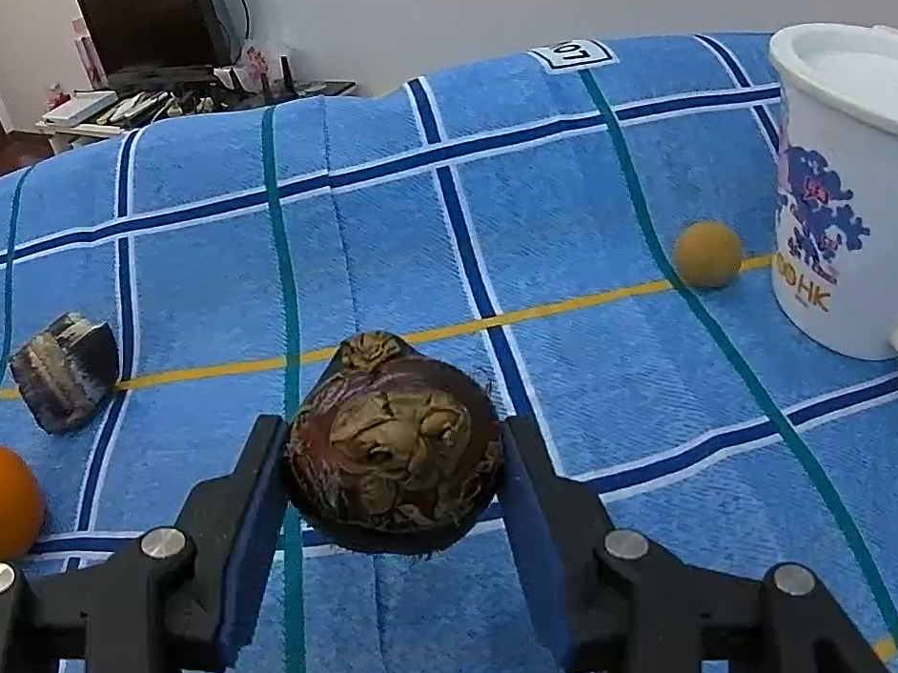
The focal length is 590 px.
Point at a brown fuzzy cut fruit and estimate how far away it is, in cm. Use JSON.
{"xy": [395, 456], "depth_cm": 9.9}
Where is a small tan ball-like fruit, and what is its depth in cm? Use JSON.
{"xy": [707, 254], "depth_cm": 20.0}
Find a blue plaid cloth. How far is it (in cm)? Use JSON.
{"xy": [469, 211], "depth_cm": 24.1}
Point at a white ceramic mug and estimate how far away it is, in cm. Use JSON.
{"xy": [877, 275], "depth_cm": 13.8}
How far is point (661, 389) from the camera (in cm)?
17.5
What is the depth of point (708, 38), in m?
0.26
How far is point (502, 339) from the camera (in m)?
0.21
